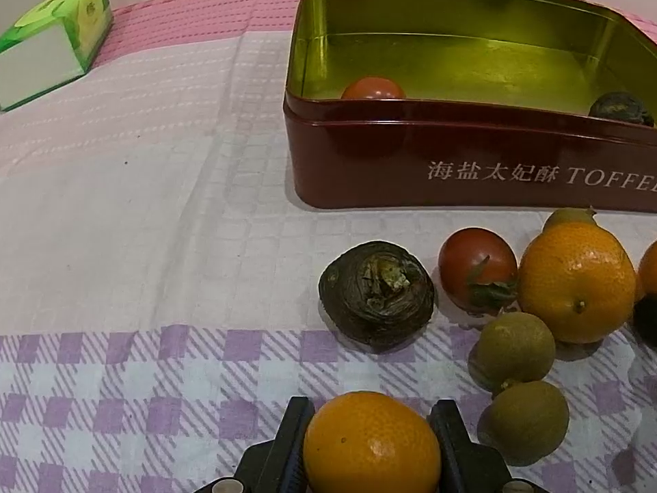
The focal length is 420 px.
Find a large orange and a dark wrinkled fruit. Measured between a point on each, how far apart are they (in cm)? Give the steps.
Large orange: pixel (370, 450), depth ≈ 8.7 cm
Dark wrinkled fruit: pixel (374, 290), depth ≈ 12.7 cm
Offset in the image plane ≈ 3.6 cm
Depth offset = 12.7 - 8.7 = 4.0 cm
Straight-line distance = √(offset in the image plane² + depth offset²) = √(3.6² + 4.0²) = 5.4 cm
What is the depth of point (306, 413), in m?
0.109
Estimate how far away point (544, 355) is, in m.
0.119
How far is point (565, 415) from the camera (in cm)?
11.1
